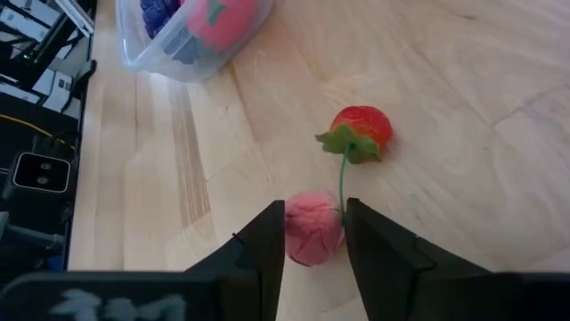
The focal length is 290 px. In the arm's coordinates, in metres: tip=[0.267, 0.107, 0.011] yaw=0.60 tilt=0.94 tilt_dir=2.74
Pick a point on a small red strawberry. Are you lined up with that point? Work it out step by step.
Small red strawberry: pixel (360, 131)
Where the gripper would land if lowered straight down: (314, 211)
Offset right in the picture ~ 0.019 m
Offset up in the picture ~ 0.031 m
Picture right, in the arm's axes = (cos(yaw), sin(yaw)) = (cos(0.60), sin(0.60)) = (0.825, 0.565)
Picture up, in the arm's axes = (-sin(yaw), cos(yaw)) = (-0.565, 0.825)
Move = offset right * picture right + offset up * picture up = 0.019 * (0.825, 0.565) + 0.031 * (-0.565, 0.825) = (-0.002, 0.036) m
Goal = tip + move = (0.267, 0.107) + (-0.002, 0.036) = (0.265, 0.143) m
Distance to move = sqrt((-0.002)**2 + 0.036**2) = 0.036 m
Lined up (within 0.02 m)? 0.036 >= 0.02, so no
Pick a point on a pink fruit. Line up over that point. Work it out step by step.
Pink fruit: pixel (313, 236)
Where the gripper would land if lowered straight down: (314, 211)
Offset right in the picture ~ 0.000 m
Offset up in the picture ~ -0.010 m
Picture right, in the arm's axes = (cos(yaw), sin(yaw)) = (cos(0.60), sin(0.60)) = (0.825, 0.565)
Picture up, in the arm's axes = (-sin(yaw), cos(yaw)) = (-0.565, 0.825)
Move = offset right * picture right + offset up * picture up = 0.000 * (0.825, 0.565) + (-0.010) * (-0.565, 0.825) = (0.006, -0.008) m
Goal = tip + move = (0.267, 0.107) + (0.006, -0.008) = (0.273, 0.099) m
Distance to move = sqrt(0.006**2 + (-0.008)**2) = 0.010 m
Already lined up (within 0.02 m)? 0.010 < 0.02, so yes
